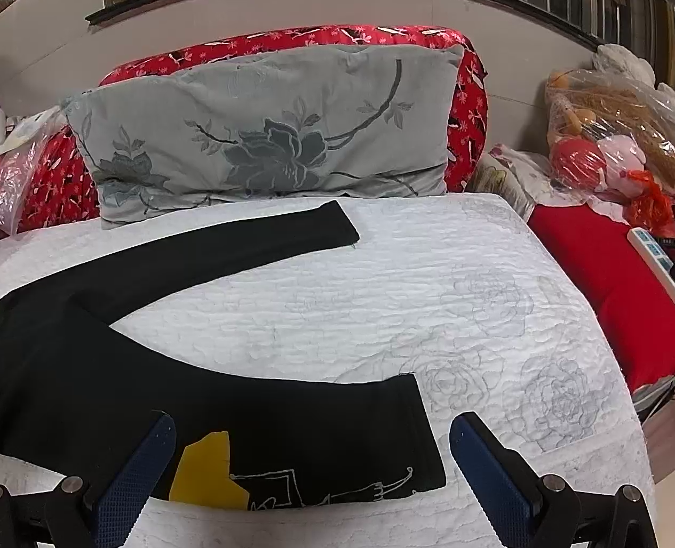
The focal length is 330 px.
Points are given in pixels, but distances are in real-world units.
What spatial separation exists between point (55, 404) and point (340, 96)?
52.2 cm

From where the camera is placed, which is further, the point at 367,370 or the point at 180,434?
the point at 367,370

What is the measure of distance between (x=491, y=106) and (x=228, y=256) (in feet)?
2.813

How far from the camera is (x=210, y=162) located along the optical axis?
1.552 ft

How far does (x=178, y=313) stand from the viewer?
1.035 ft

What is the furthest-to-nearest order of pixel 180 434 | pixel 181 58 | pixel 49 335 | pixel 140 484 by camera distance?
pixel 181 58
pixel 49 335
pixel 180 434
pixel 140 484

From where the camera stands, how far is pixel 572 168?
2.019 feet

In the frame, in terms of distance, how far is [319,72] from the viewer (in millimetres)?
419

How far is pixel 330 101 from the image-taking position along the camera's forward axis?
1.438ft

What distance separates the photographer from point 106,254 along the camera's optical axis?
0.387 m

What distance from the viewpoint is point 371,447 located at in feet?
0.706

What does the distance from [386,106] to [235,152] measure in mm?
236

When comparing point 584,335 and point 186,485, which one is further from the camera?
point 584,335

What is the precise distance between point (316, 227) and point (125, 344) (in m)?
0.264

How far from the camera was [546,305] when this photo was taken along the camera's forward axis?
0.339 m

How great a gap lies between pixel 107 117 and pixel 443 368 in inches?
22.75

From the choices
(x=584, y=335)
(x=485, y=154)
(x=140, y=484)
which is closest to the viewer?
(x=140, y=484)

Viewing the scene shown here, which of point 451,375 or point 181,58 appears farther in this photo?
point 181,58

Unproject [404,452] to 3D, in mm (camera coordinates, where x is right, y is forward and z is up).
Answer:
(51, 211, -128)

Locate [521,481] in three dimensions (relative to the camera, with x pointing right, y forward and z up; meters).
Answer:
(0.049, 0.061, -0.050)

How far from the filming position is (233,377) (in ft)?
0.845

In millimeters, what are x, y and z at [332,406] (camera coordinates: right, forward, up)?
(-3, 241, -103)

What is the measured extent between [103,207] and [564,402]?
2.414ft
